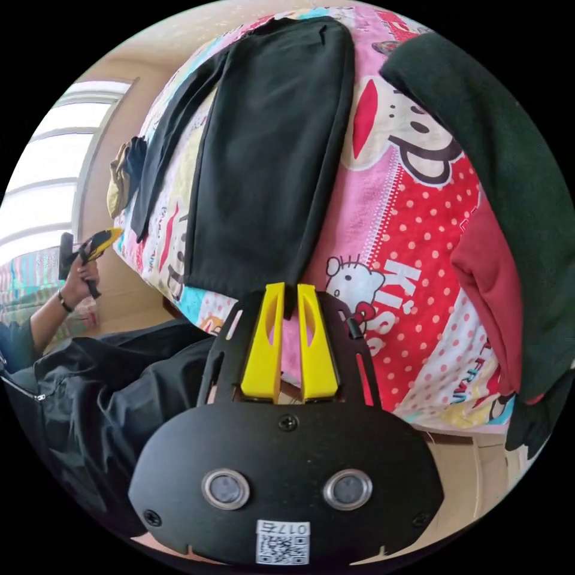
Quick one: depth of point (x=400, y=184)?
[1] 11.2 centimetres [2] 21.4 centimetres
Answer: [1] 11.2 centimetres
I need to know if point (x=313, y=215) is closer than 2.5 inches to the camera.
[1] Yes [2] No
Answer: [2] No
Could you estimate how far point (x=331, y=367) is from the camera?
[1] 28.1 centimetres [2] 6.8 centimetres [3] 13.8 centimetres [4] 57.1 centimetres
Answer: [2] 6.8 centimetres
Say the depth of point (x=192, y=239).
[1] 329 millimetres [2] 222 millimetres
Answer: [2] 222 millimetres
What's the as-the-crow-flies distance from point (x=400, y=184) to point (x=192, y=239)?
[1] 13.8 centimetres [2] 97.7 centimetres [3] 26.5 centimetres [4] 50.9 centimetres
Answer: [3] 26.5 centimetres
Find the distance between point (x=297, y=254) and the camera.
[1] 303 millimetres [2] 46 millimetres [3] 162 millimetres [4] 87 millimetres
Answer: [3] 162 millimetres
